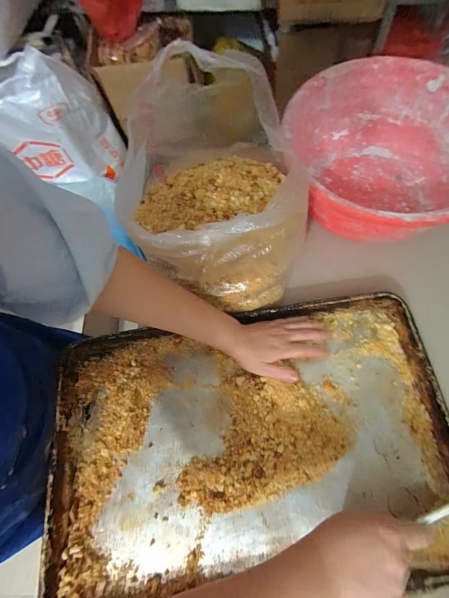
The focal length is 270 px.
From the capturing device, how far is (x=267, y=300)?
467mm

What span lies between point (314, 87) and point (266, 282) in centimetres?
42.7

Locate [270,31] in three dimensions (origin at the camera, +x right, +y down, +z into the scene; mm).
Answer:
(184, -989, 1080)

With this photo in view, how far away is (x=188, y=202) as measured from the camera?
45.5cm

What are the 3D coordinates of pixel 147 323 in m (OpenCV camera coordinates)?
(-0.106, 0.039, 0.390)

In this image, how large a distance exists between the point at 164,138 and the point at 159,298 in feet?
0.878

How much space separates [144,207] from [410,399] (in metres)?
0.567

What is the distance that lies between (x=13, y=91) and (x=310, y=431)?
1255mm

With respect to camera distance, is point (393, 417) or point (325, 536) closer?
point (325, 536)

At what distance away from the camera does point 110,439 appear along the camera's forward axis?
448 millimetres

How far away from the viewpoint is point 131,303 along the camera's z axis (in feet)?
1.203

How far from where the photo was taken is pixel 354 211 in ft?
1.364

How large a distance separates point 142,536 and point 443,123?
0.921m

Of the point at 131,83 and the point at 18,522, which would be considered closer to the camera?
the point at 18,522

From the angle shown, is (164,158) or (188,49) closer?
(188,49)

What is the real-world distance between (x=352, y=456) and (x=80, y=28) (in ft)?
5.532

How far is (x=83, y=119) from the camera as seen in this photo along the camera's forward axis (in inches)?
41.10

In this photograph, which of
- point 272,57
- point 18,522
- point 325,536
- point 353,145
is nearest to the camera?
point 325,536

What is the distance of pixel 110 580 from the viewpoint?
14.47 inches

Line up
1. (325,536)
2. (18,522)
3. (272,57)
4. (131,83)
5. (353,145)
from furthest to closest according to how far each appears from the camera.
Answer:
1. (272,57)
2. (131,83)
3. (353,145)
4. (18,522)
5. (325,536)

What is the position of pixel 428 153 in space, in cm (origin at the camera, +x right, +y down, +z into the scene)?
(45.2, -31.7, 57.8)

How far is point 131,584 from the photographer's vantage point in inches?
14.30

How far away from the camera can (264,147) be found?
1.547 feet
